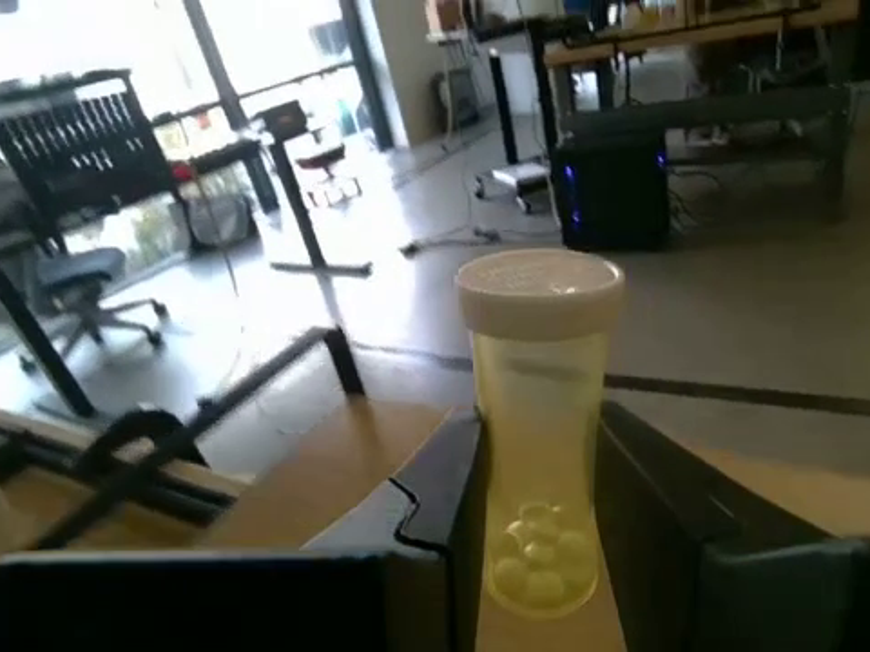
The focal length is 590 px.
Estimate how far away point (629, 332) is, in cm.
210.9
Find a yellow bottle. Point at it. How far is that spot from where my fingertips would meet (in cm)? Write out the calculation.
Where the fingertips would meet: at (542, 427), depth: about 10.9 cm
Yellow bottle: at (539, 435), depth: about 9.3 cm
Forward = object depth - fingertip depth = 9.3 - 10.9 = -1.6 cm
Right of the fingertips: about -0.2 cm
Down from the fingertips: about -0.1 cm
Straight-line distance = sqrt(forward^2 + right^2 + down^2) = sqrt((-1.6)^2 + (-0.2)^2 + (-0.1)^2) = 1.6 cm
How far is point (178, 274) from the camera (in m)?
3.661
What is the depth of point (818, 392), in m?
1.638
